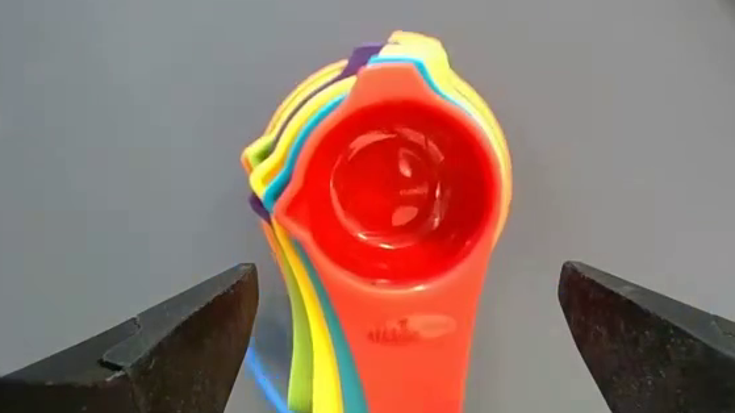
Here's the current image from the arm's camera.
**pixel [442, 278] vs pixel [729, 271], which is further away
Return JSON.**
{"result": "pixel [729, 271]"}

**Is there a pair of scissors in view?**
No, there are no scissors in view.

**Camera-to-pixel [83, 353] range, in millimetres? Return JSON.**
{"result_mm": 64}

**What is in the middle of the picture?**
It is a nested stack of colorful measuring cups.

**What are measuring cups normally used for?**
Measuring out cooking ingredients

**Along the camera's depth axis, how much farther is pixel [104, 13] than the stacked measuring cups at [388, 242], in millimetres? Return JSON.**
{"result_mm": 51}

